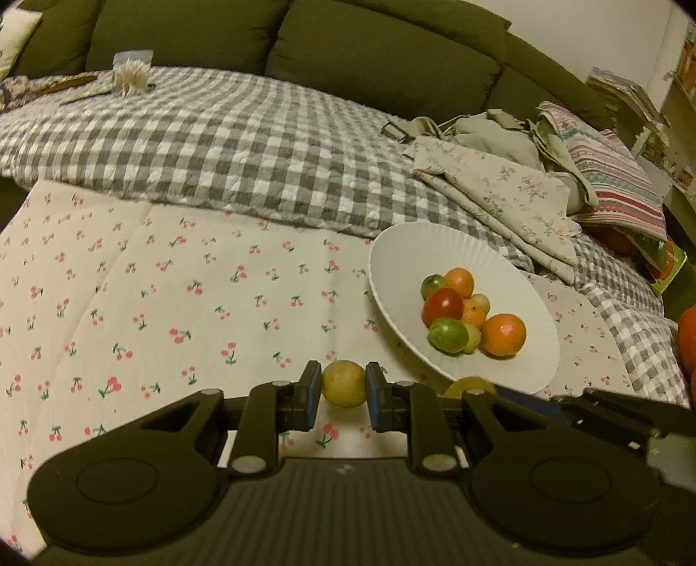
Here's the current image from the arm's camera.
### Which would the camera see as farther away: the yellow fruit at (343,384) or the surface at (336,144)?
surface at (336,144)

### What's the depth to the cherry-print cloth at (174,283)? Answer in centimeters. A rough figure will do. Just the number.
24

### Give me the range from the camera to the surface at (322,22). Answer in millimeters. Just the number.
597

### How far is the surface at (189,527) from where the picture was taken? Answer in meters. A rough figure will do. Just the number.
0.04

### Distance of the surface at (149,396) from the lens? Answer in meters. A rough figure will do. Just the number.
0.18

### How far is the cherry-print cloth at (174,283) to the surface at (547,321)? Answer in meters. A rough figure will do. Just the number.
0.36

